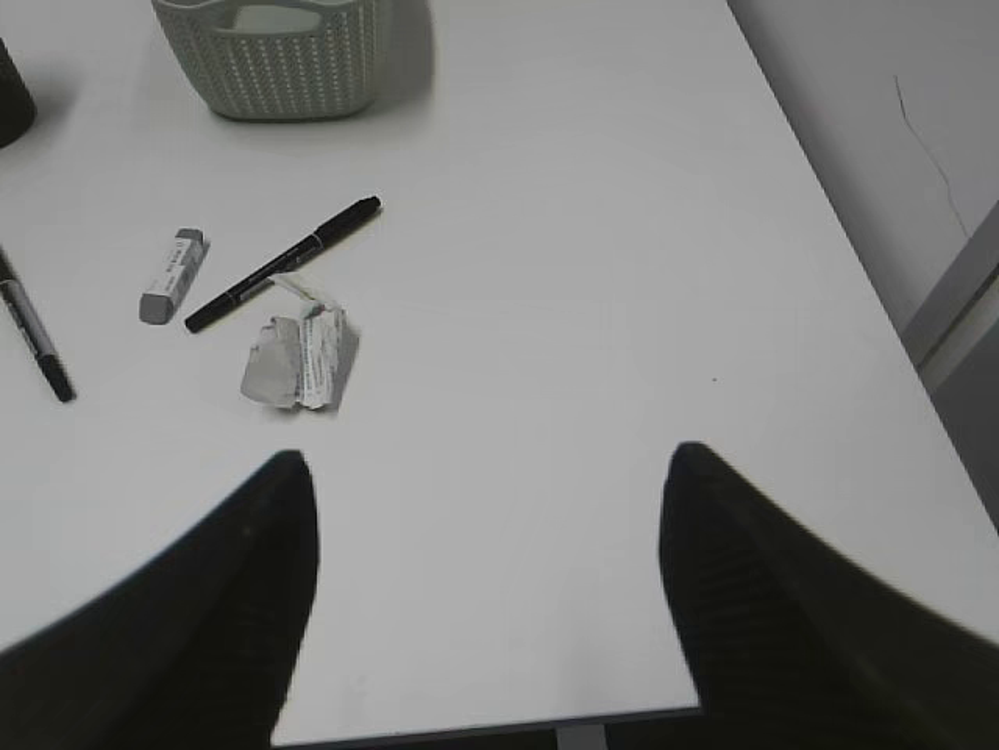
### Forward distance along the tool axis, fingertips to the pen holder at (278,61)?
16.4 in

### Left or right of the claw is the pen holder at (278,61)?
left

